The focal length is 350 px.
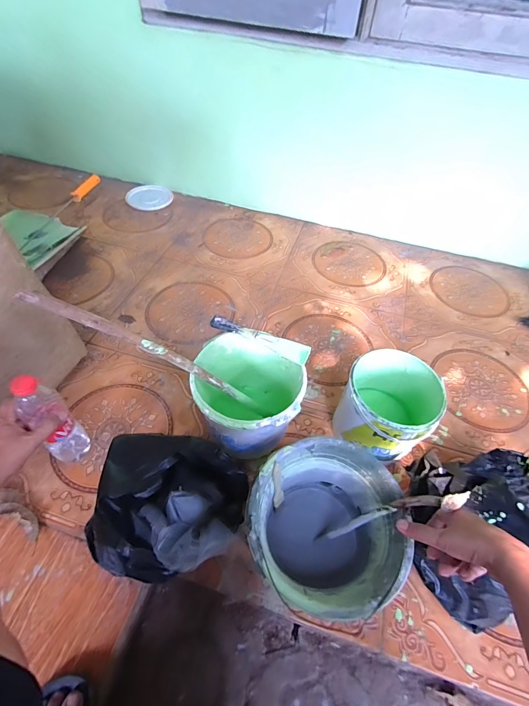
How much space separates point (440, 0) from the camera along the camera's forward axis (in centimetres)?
85.6

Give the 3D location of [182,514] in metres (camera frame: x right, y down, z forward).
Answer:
(-0.136, 0.270, 0.582)

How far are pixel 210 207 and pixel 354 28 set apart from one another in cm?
70.3

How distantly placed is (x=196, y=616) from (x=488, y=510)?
50.9 centimetres

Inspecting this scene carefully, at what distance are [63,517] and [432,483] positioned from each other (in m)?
0.680

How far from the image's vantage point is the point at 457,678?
54.1 centimetres

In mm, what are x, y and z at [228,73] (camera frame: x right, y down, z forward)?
(-126, -988, 1233)

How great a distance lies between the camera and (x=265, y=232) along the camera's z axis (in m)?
1.271

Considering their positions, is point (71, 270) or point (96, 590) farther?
point (71, 270)

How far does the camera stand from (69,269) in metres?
1.088

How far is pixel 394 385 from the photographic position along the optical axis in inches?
30.59

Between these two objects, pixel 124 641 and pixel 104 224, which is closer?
pixel 124 641

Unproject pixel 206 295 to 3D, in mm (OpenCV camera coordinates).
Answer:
(-171, -170, 1038)

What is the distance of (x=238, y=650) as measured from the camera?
574mm

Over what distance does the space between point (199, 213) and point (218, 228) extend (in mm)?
121

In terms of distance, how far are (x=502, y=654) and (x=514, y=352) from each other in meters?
0.713

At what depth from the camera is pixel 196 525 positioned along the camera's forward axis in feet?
1.921

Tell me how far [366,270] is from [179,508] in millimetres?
933

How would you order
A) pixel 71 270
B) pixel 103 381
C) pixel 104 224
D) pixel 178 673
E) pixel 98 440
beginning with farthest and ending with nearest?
pixel 104 224
pixel 71 270
pixel 103 381
pixel 98 440
pixel 178 673

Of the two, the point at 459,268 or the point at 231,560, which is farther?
the point at 459,268

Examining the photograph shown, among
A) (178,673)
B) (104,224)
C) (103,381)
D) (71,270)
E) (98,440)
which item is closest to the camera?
(178,673)

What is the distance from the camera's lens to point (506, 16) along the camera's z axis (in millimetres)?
844

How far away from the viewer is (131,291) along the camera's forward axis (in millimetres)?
1037
